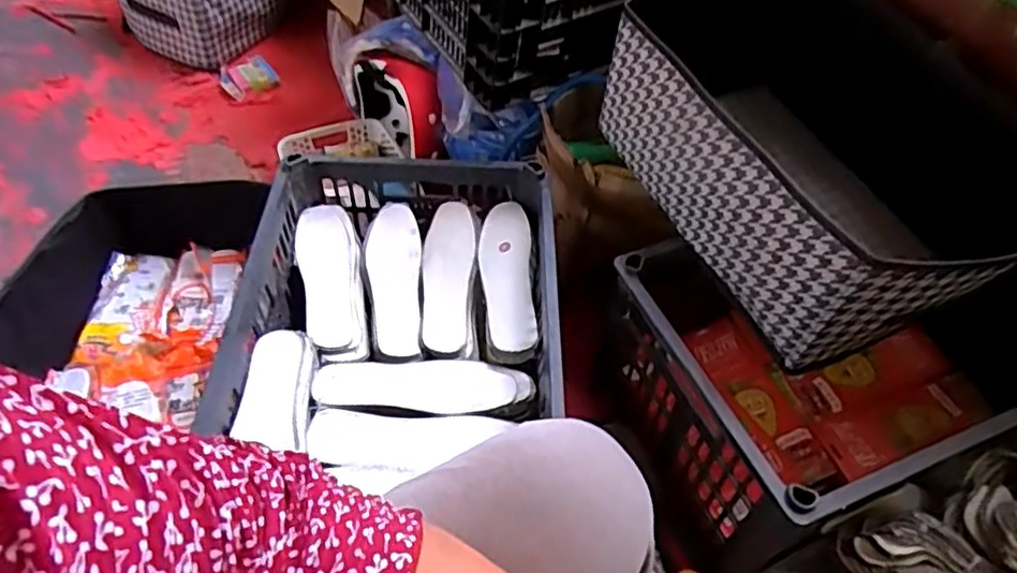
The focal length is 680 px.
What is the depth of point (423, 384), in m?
0.737
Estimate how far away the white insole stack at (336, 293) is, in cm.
84.0
